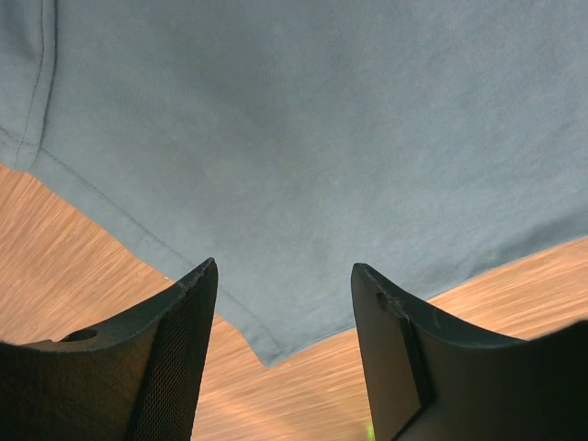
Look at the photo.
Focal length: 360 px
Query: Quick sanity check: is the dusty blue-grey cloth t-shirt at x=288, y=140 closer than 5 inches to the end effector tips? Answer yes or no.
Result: Yes.
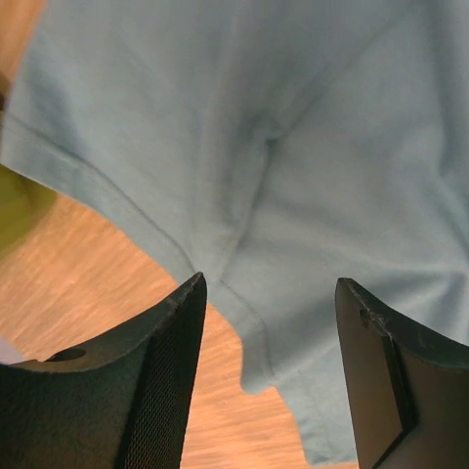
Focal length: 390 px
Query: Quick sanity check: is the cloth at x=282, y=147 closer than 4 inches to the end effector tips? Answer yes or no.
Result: Yes.
